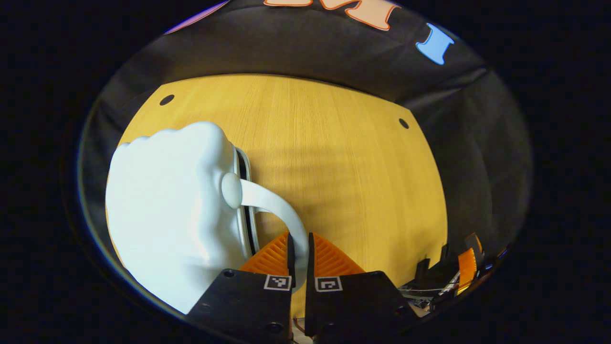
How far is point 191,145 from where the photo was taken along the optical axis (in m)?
0.115

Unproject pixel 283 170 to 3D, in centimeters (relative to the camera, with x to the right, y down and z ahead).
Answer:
(-4.0, -0.9, 28.1)

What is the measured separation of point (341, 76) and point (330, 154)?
33.6cm

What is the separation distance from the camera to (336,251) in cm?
10.8

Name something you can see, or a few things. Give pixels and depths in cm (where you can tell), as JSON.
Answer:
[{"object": "pale blue suitcase", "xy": [172, 210]}, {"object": "wooden table", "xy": [334, 157], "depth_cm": 32.2}]

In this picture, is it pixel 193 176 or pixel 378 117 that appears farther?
pixel 378 117

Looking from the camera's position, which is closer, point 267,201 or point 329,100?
point 267,201

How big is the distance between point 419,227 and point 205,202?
1.533 ft

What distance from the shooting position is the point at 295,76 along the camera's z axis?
41.5 centimetres

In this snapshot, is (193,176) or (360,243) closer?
(193,176)

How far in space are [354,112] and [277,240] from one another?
0.426 m

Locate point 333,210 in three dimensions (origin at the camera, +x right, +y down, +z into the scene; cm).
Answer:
(5.2, 7.7, 27.2)

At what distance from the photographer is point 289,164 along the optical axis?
0.949ft

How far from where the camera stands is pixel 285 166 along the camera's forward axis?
28.5 cm

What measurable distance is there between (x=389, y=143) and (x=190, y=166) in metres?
0.460

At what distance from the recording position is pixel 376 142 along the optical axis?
37.7cm

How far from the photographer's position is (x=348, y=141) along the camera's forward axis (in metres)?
0.351

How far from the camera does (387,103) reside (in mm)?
493
